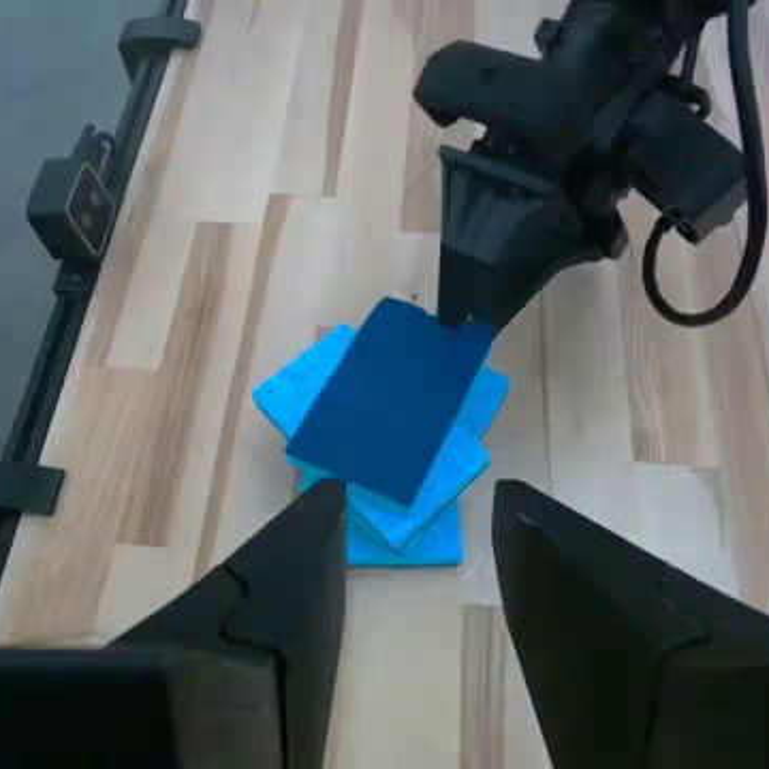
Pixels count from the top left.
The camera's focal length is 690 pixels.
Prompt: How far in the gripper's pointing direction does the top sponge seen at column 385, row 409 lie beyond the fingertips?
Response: 208 mm ahead.

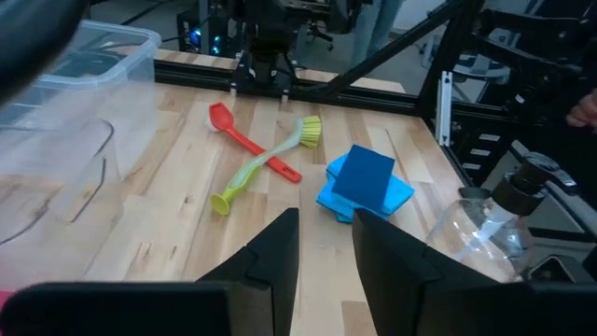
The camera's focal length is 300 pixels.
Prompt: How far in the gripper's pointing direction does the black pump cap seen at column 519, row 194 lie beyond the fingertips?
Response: 97 mm ahead.

